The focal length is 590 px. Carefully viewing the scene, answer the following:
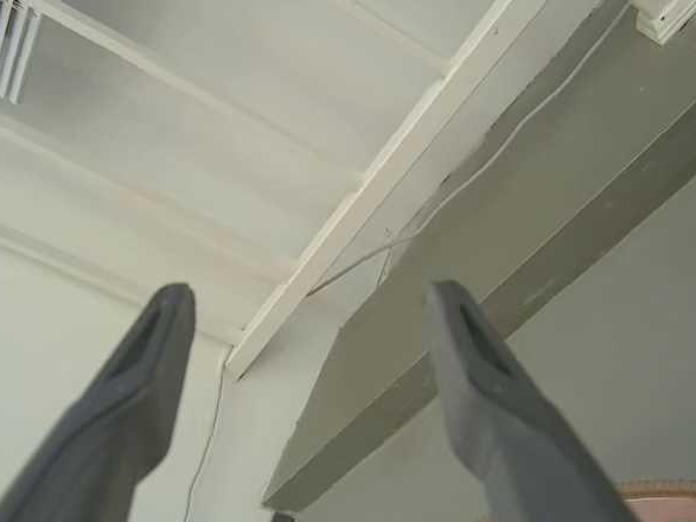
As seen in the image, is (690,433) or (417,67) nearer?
(690,433)

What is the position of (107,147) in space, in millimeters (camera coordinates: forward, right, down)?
(1001, -429, -202)

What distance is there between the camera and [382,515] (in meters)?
0.89

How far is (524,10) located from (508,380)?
0.70 metres

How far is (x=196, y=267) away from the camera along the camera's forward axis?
1034 mm

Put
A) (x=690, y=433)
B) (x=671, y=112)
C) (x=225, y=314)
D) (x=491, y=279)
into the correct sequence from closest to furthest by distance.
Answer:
1. (x=690, y=433)
2. (x=671, y=112)
3. (x=491, y=279)
4. (x=225, y=314)

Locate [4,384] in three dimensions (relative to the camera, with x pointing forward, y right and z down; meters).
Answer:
(0.904, -0.564, 0.205)

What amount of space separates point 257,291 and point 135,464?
3.310 feet

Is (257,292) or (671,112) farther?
(257,292)

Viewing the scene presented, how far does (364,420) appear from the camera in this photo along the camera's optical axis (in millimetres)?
939

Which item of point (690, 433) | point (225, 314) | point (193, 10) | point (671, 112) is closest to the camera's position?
point (690, 433)

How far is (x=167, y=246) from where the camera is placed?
3.324 feet

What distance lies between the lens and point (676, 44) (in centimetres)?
68.9

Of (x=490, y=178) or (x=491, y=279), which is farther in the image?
(x=490, y=178)

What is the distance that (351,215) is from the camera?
85.2 centimetres

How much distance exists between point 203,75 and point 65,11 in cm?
30.6

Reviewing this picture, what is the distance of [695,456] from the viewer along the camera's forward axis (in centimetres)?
53.6

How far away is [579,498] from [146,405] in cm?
5.8

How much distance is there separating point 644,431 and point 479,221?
1.256 ft

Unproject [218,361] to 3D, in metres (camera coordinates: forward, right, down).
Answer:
(1.048, -0.235, 0.184)

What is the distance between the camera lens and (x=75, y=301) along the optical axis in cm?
95.1

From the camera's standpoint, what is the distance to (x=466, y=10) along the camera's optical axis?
0.93m

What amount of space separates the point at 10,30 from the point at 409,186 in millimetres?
690
